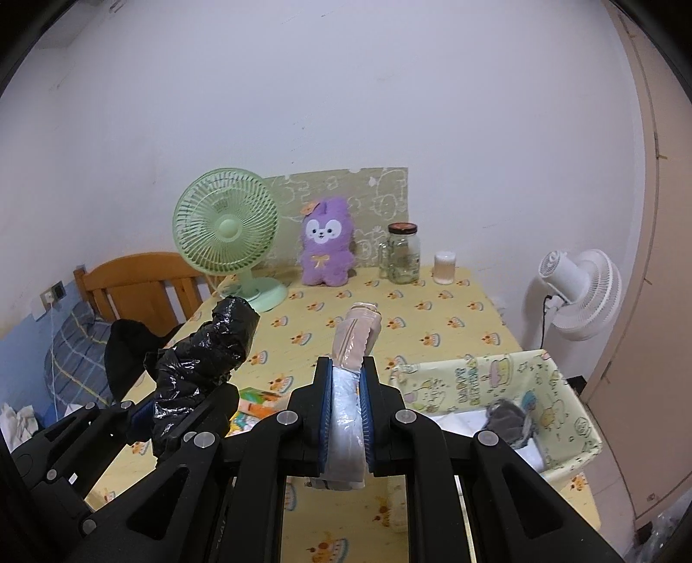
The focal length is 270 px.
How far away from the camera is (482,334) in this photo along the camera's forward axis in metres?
0.45

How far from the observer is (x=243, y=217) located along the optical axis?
0.46 m

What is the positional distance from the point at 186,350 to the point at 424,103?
0.74 meters

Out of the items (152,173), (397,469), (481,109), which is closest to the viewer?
(397,469)

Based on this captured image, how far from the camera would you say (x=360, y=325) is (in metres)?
0.12

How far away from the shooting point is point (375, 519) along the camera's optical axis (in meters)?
0.20

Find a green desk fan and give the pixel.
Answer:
(227, 230)

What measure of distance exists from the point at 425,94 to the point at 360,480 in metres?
0.77

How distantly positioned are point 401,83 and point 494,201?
0.42 meters

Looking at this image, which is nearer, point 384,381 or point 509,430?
point 509,430

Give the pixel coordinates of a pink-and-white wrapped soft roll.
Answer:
(353,347)

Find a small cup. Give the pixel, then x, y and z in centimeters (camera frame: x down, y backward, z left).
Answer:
[446,267], at (-7.5, -61.9, -25.1)

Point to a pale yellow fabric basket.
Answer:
[575,416]

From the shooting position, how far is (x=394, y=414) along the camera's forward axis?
79mm

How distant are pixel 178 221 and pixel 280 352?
1.023 ft

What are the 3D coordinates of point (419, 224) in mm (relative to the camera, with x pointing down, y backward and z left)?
(-204, -699, -210)

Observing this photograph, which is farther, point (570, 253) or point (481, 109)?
point (570, 253)

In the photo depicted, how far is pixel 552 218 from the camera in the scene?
63.2cm

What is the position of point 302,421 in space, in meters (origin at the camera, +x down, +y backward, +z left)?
(0.040, -0.079, 0.013)

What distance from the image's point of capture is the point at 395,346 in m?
0.45

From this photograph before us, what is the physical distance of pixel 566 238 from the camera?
0.65 metres

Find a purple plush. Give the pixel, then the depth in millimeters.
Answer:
(327, 245), 638 millimeters

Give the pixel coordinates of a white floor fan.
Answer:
(580,290)
